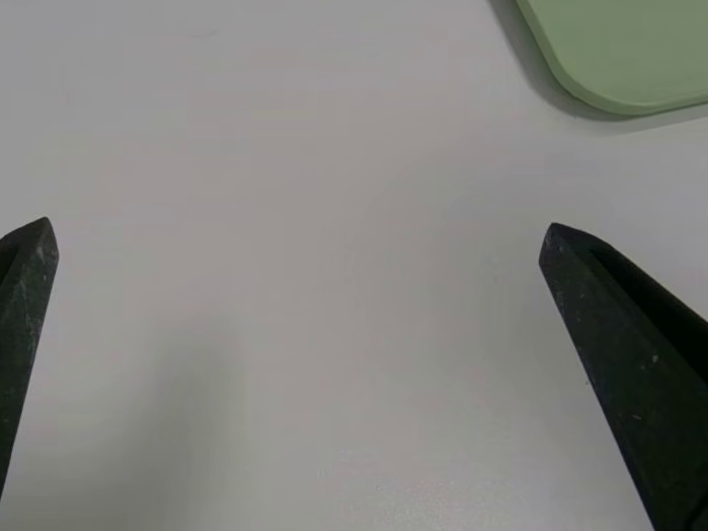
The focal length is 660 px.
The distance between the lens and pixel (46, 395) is 23.1 cm.
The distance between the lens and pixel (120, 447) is 22.9 cm.
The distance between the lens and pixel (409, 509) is 23.7 cm.
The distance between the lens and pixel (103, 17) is 30.0 cm.
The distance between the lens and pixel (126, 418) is 23.3 cm.
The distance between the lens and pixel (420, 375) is 25.6 cm.
